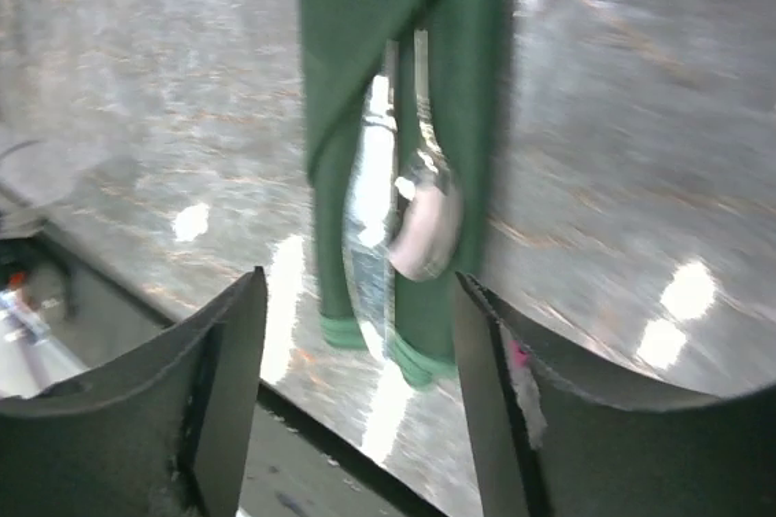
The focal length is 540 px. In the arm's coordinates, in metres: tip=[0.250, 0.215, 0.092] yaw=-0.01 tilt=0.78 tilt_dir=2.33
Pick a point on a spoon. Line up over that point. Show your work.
Spoon: at (420, 253)
Going straight down, the gripper lands at: (451, 220)
Gap right in the picture ≈ -0.010 m
Gap up in the picture ≈ -0.013 m
Picture right, in the arm's axes = (cos(yaw), sin(yaw)) = (cos(-0.01), sin(-0.01)) = (1.000, -0.010)
Picture up, in the arm's axes = (-sin(yaw), cos(yaw)) = (0.010, 1.000)
Move = gap right * picture right + gap up * picture up = -0.010 * (1.000, -0.010) + (-0.013) * (0.010, 1.000) = (-0.010, -0.013) m
Target = tip + move = (0.250, 0.215) + (-0.010, -0.013) = (0.240, 0.202) m
Distance to move = sqrt((-0.010)^2 + (-0.013)^2) = 0.016 m
Lined up before moving (within 0.02 m)? 0.016 < 0.02, so yes
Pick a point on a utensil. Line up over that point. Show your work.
Utensil: at (372, 198)
Going straight down, the gripper lands at: (451, 220)
Gap right in the picture ≈ -0.037 m
Gap up in the picture ≈ 0.001 m
Picture right, in the arm's axes = (cos(yaw), sin(yaw)) = (cos(-0.01), sin(-0.01)) = (1.000, -0.010)
Picture up, in the arm's axes = (-sin(yaw), cos(yaw)) = (0.010, 1.000)
Move = gap right * picture right + gap up * picture up = -0.037 * (1.000, -0.010) + 0.001 * (0.010, 1.000) = (-0.037, 0.001) m
Target = tip + move = (0.250, 0.215) + (-0.037, 0.001) = (0.213, 0.216) m
Distance to move = sqrt((-0.037)^2 + 0.001^2) = 0.037 m
Lined up before moving (within 0.02 m)? 0.037 >= 0.02, so no
